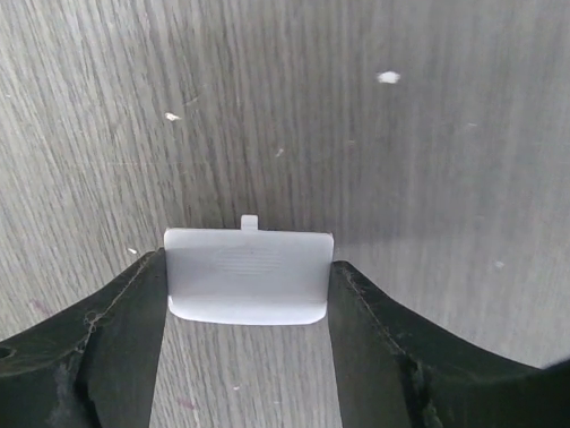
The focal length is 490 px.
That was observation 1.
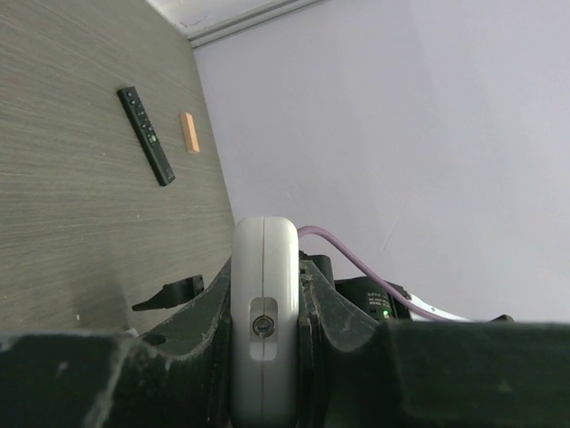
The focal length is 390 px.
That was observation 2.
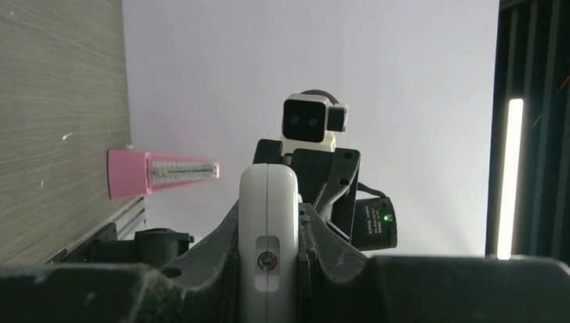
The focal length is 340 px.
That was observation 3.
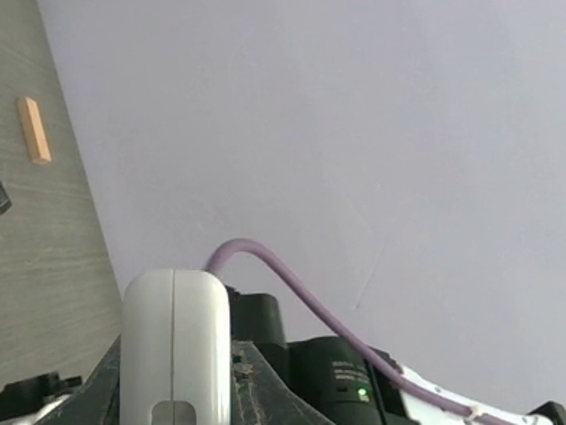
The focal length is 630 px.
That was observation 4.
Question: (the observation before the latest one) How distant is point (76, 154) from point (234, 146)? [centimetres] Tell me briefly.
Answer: About 37.8 centimetres, straight-line.

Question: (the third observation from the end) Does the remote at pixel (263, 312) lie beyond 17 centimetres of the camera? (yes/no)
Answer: no

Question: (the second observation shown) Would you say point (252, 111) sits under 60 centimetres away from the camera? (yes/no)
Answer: no

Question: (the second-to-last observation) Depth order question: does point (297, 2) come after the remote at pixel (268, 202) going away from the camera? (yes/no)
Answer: yes

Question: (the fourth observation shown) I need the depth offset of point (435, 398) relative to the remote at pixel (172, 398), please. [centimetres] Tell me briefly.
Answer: 32.7 centimetres behind.

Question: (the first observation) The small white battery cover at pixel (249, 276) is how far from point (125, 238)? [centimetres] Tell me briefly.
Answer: About 4.4 centimetres, straight-line.

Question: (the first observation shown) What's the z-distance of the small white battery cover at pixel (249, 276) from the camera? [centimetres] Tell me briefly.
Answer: I'd estimate 14.7 centimetres.

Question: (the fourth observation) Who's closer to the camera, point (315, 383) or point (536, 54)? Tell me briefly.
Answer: It's point (315, 383).

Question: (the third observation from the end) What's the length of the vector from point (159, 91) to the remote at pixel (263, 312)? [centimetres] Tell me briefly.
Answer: 66.7 centimetres

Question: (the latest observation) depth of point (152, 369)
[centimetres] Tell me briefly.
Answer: 8.9 centimetres.

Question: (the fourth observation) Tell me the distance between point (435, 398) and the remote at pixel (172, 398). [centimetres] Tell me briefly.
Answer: About 36.0 centimetres, straight-line.

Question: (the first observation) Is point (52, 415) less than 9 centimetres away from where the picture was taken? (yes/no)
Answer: yes

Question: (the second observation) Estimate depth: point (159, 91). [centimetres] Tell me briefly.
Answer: The depth is 67.1 centimetres.

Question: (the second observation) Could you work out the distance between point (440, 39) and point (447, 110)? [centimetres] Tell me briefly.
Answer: Just about 15.5 centimetres.

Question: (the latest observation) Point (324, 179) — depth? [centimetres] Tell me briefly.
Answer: 87.5 centimetres from the camera.

